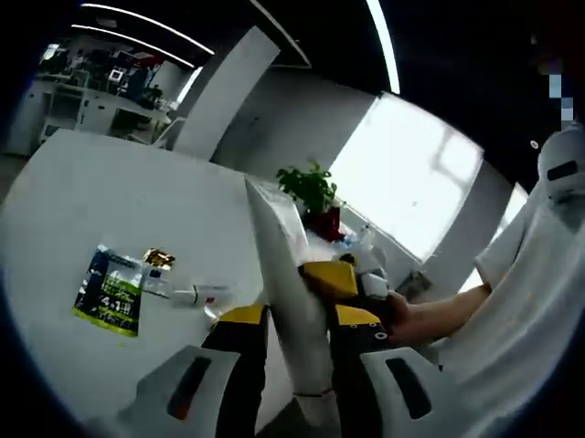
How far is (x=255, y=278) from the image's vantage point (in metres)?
0.467

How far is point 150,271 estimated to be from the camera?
0.277m

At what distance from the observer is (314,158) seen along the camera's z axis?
8.922 feet

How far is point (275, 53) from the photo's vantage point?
2.244 meters

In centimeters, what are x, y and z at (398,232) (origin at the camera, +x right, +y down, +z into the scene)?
(131.5, 17.0, 223.1)

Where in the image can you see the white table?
[110, 201]

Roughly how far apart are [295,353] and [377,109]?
302.1 cm

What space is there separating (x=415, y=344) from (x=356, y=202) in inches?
95.93

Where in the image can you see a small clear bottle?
(196, 294)

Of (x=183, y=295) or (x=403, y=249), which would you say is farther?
(x=403, y=249)

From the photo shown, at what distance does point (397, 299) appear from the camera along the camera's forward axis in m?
0.200

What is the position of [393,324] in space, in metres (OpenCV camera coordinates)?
(0.124, 0.134, 0.197)

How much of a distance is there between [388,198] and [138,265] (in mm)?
2546

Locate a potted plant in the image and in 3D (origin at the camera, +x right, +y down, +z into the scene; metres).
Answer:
(313, 196), at (0.092, -0.122, 1.050)

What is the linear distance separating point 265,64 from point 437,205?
321.6 cm

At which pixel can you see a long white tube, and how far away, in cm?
(291, 301), 11.3 cm

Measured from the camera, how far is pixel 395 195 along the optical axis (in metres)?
2.255

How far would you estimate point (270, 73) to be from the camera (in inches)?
122.59

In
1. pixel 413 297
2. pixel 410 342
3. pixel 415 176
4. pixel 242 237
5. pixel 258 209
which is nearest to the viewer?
pixel 258 209

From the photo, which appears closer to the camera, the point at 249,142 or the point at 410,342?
the point at 410,342

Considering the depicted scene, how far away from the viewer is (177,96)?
3.968 metres
